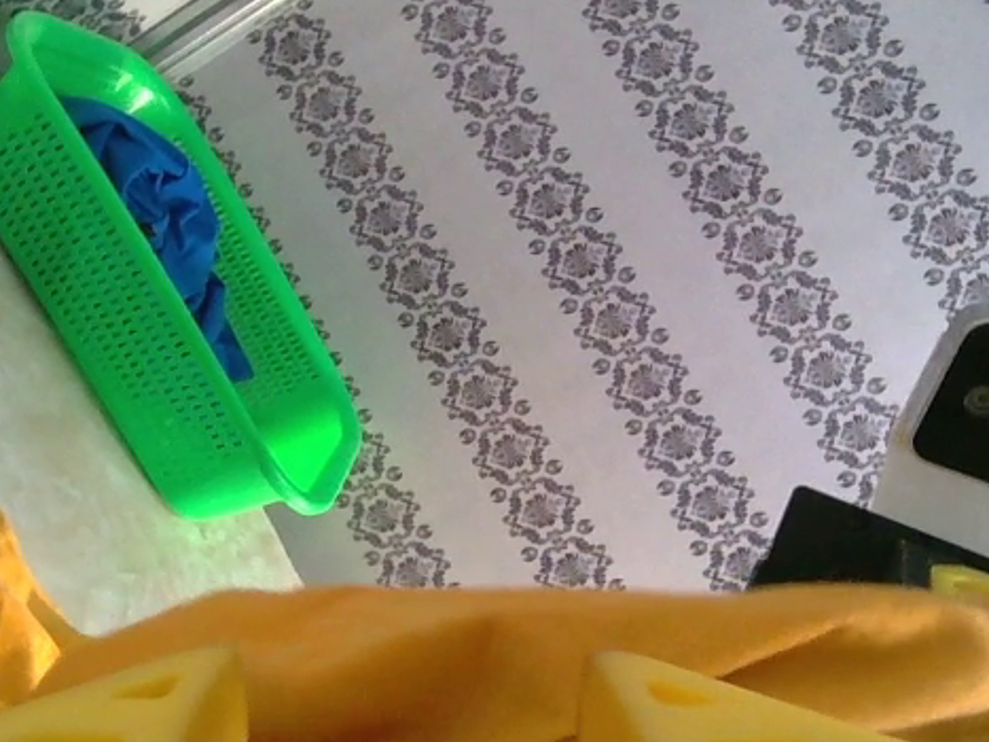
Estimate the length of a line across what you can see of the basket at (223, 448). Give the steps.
Actual size ≈ 33.8 cm
Edges: (6, 35), (304, 511)
Apparent size = √((304 − 6)² + (511 − 35)²) = 562 px
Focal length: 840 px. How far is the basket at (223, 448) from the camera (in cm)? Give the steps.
Depth = focal length × actual size / apparent size = 840 × 33.8 / 562 = 50.5 cm
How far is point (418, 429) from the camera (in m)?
0.76
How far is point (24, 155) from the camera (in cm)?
50.8
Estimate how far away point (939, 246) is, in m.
0.67
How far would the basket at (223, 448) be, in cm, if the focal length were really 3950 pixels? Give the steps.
Depth = focal length × actual size / apparent size = 3950 × 33.8 / 562 = 237.6 cm
